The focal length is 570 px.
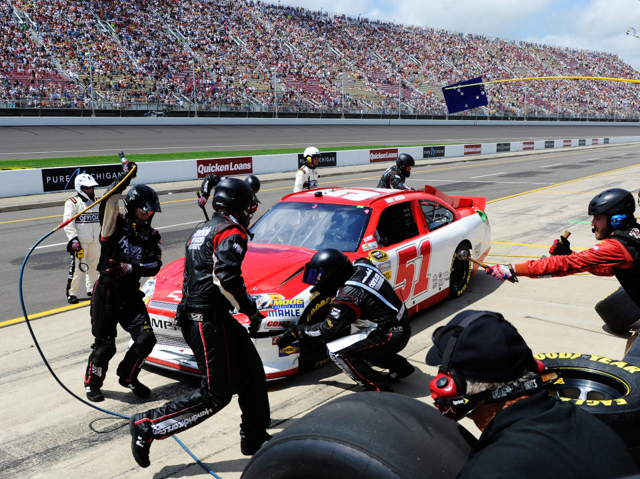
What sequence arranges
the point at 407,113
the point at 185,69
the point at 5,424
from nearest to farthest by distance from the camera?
the point at 5,424, the point at 185,69, the point at 407,113

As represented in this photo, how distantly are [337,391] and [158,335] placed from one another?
167cm

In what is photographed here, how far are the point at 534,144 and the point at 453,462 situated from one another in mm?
45521

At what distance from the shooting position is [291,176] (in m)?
24.0

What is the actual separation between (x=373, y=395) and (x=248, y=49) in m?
57.0

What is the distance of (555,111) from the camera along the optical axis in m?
78.8

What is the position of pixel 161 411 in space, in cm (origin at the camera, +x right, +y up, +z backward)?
(-105, -114, -374)

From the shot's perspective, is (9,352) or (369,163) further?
(369,163)

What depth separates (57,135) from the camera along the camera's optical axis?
33719mm

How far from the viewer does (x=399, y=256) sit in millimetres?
6145

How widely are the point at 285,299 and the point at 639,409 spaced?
2.85m

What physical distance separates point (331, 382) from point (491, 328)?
130 inches

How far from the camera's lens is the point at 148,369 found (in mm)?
5449

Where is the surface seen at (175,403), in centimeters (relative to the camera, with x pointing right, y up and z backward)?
(-96, -109, -376)

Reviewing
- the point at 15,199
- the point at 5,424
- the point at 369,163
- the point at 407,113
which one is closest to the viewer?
the point at 5,424

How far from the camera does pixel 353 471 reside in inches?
74.2

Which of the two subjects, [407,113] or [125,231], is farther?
[407,113]

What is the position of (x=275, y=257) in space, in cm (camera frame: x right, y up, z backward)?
(-46, -19, -573)

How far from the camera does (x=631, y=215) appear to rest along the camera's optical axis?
4.54 m

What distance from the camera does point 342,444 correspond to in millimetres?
1939

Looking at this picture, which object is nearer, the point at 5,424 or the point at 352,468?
the point at 352,468

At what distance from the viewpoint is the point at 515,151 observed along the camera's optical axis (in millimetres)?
41375

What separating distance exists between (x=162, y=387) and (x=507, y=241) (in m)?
8.31
